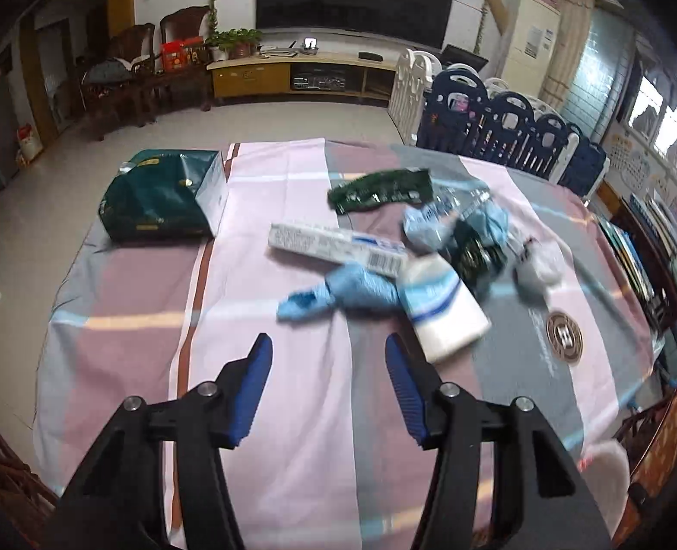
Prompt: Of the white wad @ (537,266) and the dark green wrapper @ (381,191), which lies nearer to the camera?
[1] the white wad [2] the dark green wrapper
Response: [1] the white wad

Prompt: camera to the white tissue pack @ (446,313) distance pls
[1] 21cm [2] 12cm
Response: [1] 21cm

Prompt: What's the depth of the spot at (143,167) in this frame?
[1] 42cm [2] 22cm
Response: [2] 22cm

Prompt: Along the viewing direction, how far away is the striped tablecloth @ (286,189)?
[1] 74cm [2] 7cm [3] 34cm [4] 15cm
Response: [3] 34cm

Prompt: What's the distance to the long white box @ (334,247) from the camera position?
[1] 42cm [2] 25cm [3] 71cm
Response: [2] 25cm

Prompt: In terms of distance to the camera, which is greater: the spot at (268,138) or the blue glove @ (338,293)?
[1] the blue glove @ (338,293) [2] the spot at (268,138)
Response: [2] the spot at (268,138)

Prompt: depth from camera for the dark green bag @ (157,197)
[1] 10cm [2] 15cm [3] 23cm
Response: [3] 23cm

